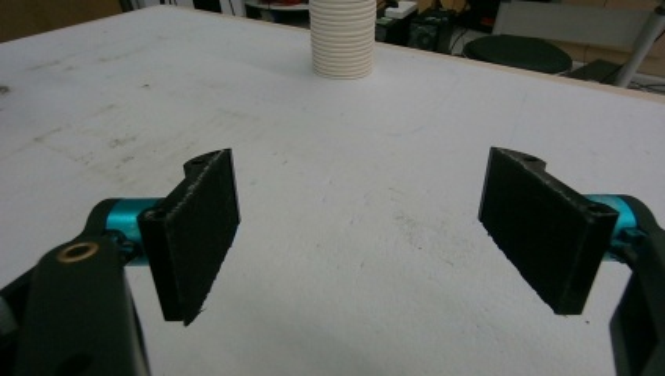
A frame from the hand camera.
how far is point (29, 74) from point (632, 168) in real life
Roughly 61.9 centimetres in a straight line.
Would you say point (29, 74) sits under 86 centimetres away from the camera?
yes
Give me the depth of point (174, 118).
Roughly 32.1 centimetres.
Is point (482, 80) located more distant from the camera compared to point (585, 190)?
yes
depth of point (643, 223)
Around 7.6 centimetres.
